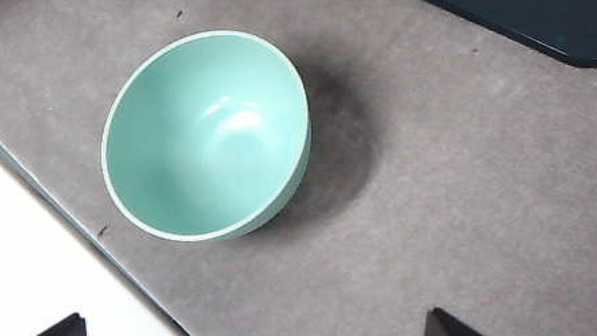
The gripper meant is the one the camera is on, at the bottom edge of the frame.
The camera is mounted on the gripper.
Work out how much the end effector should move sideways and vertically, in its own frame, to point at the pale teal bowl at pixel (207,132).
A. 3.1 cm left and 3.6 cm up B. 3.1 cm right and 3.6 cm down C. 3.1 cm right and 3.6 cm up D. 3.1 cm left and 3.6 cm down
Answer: D
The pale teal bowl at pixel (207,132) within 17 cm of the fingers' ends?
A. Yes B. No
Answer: B
